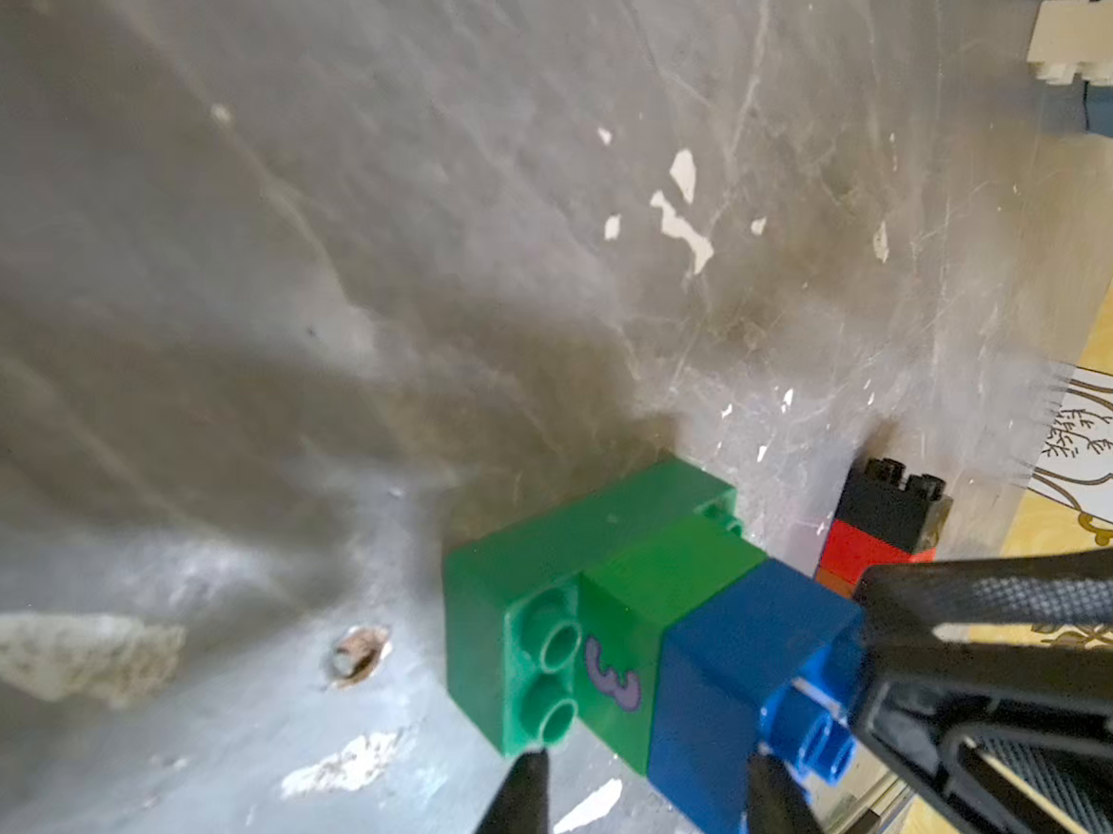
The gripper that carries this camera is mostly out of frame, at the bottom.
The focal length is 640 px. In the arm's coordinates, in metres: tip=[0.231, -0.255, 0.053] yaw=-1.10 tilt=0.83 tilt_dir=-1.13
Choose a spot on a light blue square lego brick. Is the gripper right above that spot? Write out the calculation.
Light blue square lego brick: at (774, 634)
Spot straight below the gripper: (515, 680)
Offset right in the picture ≈ 0.032 m
Offset up in the picture ≈ 0.007 m
Picture right, in the arm's axes = (cos(yaw), sin(yaw)) = (cos(-1.10), sin(-1.10)) = (0.454, -0.891)
Picture up, in the arm's axes = (-sin(yaw), cos(yaw)) = (0.891, 0.454)
Move = offset right × picture right + offset up × picture up = 0.032 × (0.454, -0.891) + 0.007 × (0.891, 0.454) = (0.021, -0.025) m
Goal = tip + move = (0.231, -0.255) + (0.021, -0.025) = (0.252, -0.280) m
Length of the move = √(0.021² + (-0.025)²) = 0.033 m
Lined up (within 0.02 m)? 0.033 ≥ 0.02, so no
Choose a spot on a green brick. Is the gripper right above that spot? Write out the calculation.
Green brick: at (654, 583)
Spot straight below the gripper: (515, 680)
Offset right in the picture ≈ 0.025 m
Offset up in the picture ≈ 0.011 m
Picture right, in the arm's axes = (cos(yaw), sin(yaw)) = (cos(-1.10), sin(-1.10)) = (0.454, -0.891)
Picture up, in the arm's axes = (-sin(yaw), cos(yaw)) = (0.891, 0.454)
Move = offset right × picture right + offset up × picture up = 0.025 × (0.454, -0.891) + 0.011 × (0.891, 0.454) = (0.021, -0.017) m
Goal = tip + move = (0.231, -0.255) + (0.021, -0.017) = (0.252, -0.272) m
Length of the move = √(0.021² + (-0.017)²) = 0.027 m
Lined up (within 0.02 m)? 0.027 ≥ 0.02, so no
